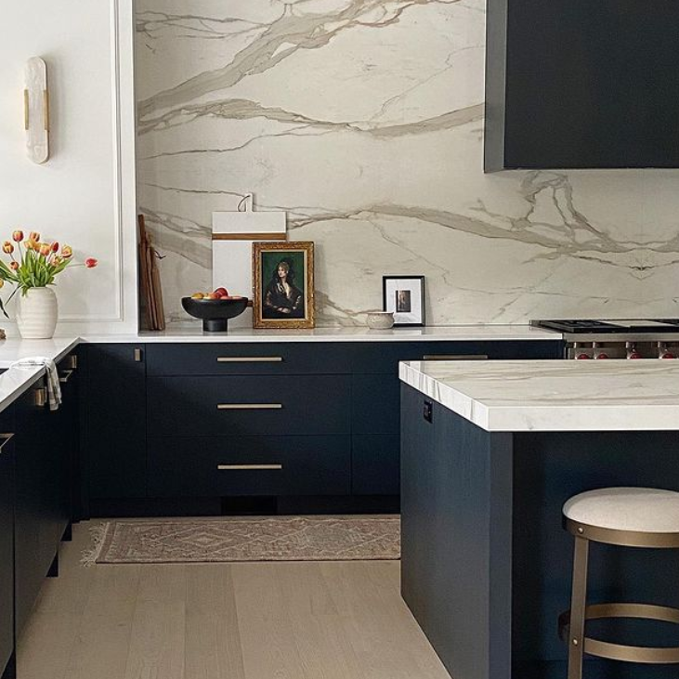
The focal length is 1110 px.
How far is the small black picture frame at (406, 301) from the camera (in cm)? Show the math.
Opposite edges: (403, 275), (403, 326)
Actual size ≈ 24.1 cm
Apparent size = 326 − 275 = 51 px
Distance = focal length × actual size ÷ apparent size = 1110 × 24.1 ÷ 51 = 524.5 cm
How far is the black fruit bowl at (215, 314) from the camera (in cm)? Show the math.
Opposite edges: (181, 304), (249, 304)
Actual size ≈ 29.6 cm
Apparent size = 249 − 181 = 68 px
Distance = focal length × actual size ÷ apparent size = 1110 × 29.6 ÷ 68 = 483.2 cm
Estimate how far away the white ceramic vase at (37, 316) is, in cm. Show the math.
Opposite edges: (37, 287), (37, 340)
Actual size ≈ 21.4 cm
Apparent size = 340 − 287 = 53 px
Distance = focal length × actual size ÷ apparent size = 1110 × 21.4 ÷ 53 = 448.2 cm
